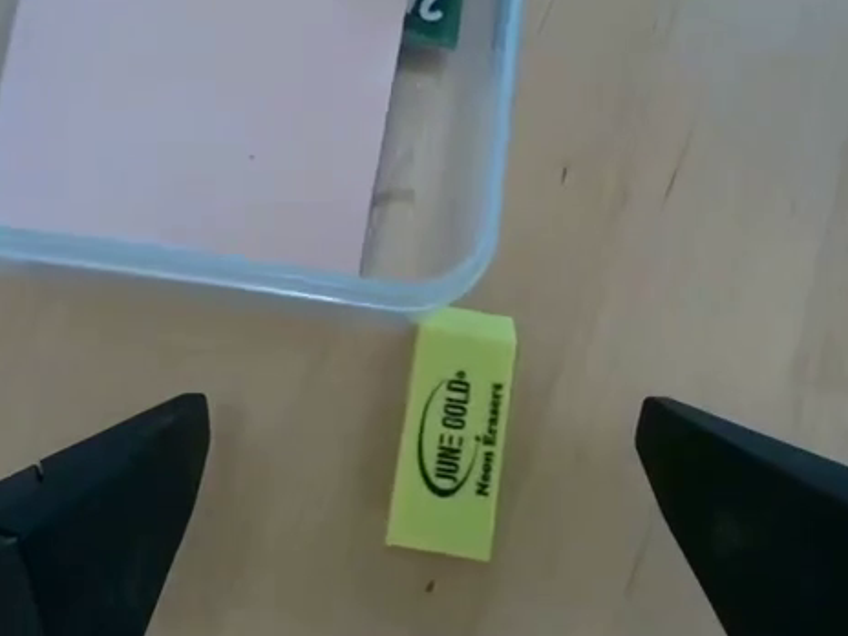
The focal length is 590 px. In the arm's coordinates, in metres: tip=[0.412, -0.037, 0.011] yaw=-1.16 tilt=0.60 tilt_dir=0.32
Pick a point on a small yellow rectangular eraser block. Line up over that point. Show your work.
Small yellow rectangular eraser block: at (454, 432)
Going straight down, the gripper lands at: (414, 436)
Gap right in the picture ≈ 0.008 m
Gap up in the picture ≈ 0.001 m
Picture right, in the arm's axes = (cos(yaw), sin(yaw)) = (cos(-1.16), sin(-1.16)) = (0.399, -0.917)
Picture up, in the arm's axes = (-sin(yaw), cos(yaw)) = (0.917, 0.399)
Move = gap right × picture right + gap up × picture up = 0.008 × (0.399, -0.917) + 0.001 × (0.917, 0.399) = (0.004, -0.007) m
Target = tip + move = (0.412, -0.037) + (0.004, -0.007) = (0.416, -0.044) m
Distance to move = √(0.004² + (-0.007)²) = 0.008 m
Lined up to begin with (within 0.02 m)? 0.008 < 0.02, so yes
